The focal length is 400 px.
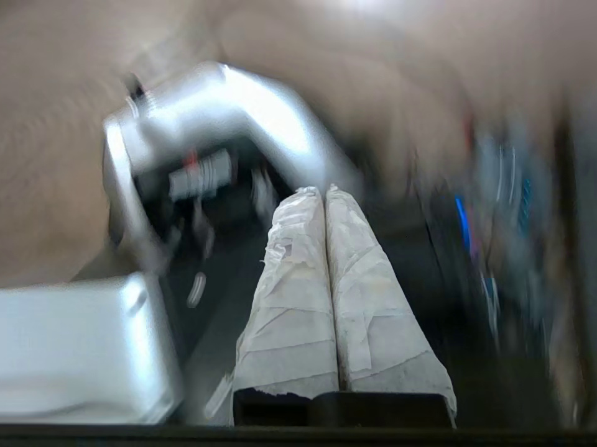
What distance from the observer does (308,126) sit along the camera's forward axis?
678 mm

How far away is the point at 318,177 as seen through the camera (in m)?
0.713

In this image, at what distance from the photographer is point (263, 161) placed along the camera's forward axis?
2.381 ft

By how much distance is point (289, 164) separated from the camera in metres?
0.721

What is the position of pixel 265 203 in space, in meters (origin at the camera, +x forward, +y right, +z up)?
(0.781, -0.064, 0.038)

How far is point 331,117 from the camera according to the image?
2.942 ft

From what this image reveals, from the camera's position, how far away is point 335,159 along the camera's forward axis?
713 millimetres

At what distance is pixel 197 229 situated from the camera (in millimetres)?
827

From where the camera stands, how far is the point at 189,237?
83.7 centimetres

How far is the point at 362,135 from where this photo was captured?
0.906 meters
